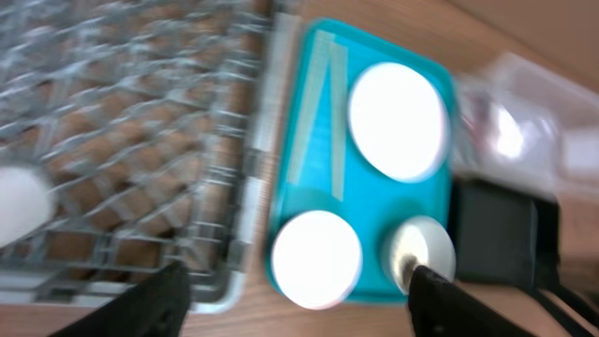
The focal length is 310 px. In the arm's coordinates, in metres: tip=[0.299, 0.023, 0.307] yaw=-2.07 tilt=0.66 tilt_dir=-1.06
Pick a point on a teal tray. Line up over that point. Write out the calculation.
Teal tray: at (381, 201)
Spot straight below the gripper: (204, 216)
Offset right in the picture ≈ 0.273 m
Offset up in the picture ≈ 0.020 m
Picture right, in the arm's axes = (cos(yaw), sin(yaw)) = (cos(-2.07), sin(-2.07)) = (-0.479, -0.878)
Picture up, in the arm's axes = (-sin(yaw), cos(yaw)) = (0.878, -0.479)
Move = offset right · picture right + offset up · picture up = 0.273 · (-0.479, -0.878) + 0.020 · (0.878, -0.479) = (-0.113, -0.249) m
New position = tip + move = (0.299, 0.023) + (-0.113, -0.249) = (0.186, -0.226) m
Distance to move = √((-0.113)² + (-0.249)²) = 0.273 m
Lined up already (within 0.02 m)? 0.273 ≥ 0.02, so no
